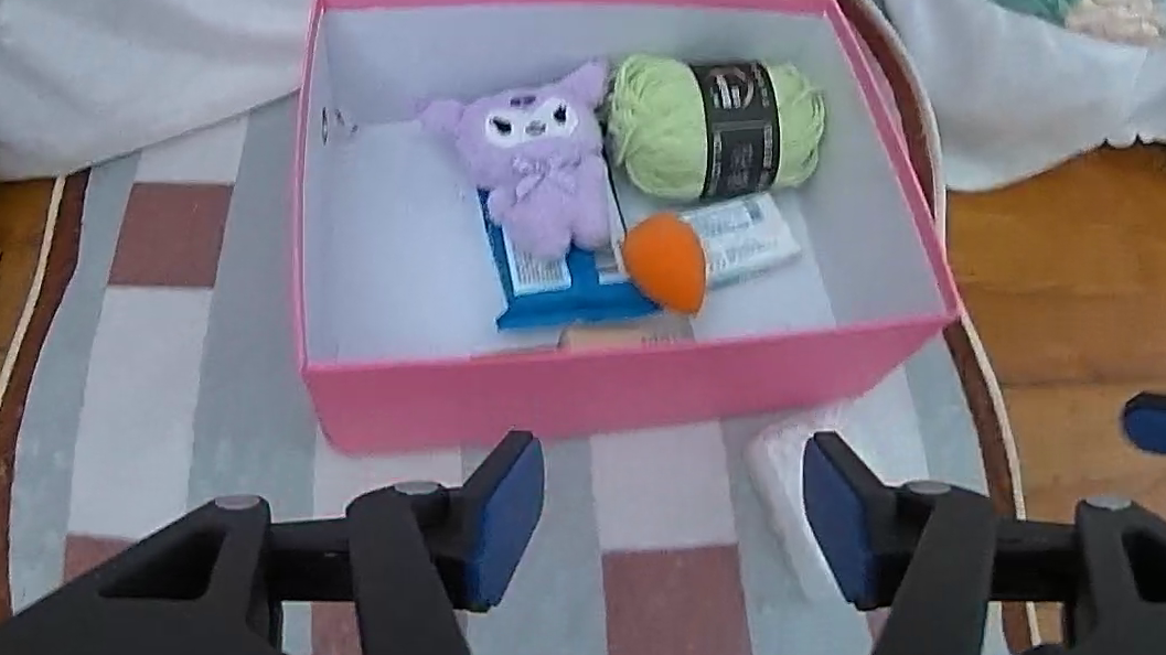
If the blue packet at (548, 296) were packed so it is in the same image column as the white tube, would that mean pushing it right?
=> yes
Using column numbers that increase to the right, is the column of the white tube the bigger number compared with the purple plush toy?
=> yes
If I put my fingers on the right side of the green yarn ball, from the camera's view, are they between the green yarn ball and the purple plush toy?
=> no
